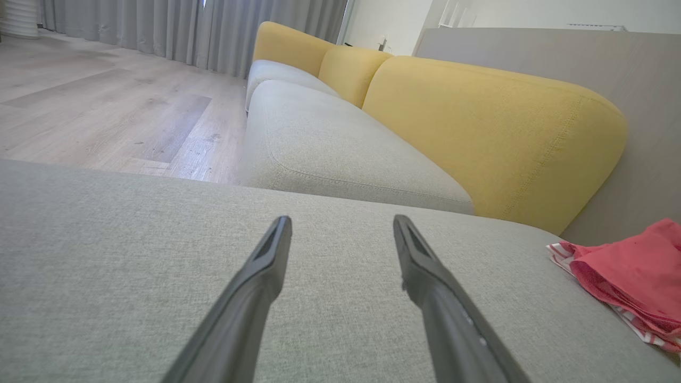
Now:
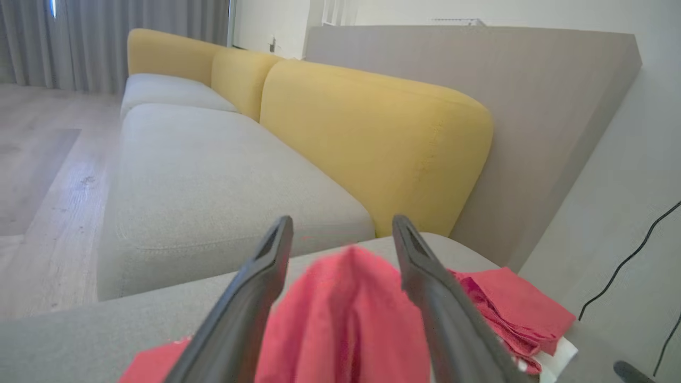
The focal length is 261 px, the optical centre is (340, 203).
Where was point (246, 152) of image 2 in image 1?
[360, 125]
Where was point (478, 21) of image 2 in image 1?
[622, 28]
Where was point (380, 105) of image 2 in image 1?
[503, 96]
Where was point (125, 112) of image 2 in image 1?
[253, 86]
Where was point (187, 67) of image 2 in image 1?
[300, 59]
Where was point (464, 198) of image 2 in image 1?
[577, 207]
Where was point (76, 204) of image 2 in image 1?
[207, 151]
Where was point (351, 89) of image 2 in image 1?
[471, 80]
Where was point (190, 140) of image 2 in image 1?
[315, 108]
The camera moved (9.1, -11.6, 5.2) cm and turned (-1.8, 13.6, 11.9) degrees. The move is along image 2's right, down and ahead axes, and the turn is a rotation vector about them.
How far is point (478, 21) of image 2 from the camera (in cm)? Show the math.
Match in image 1: (622, 28)
Lens distortion: too large to triangulate
Estimated depth ≈ 85.4 cm
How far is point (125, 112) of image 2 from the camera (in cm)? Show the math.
Match in image 1: (253, 86)
Lens distortion: too large to triangulate
Estimated depth ≈ 122.9 cm
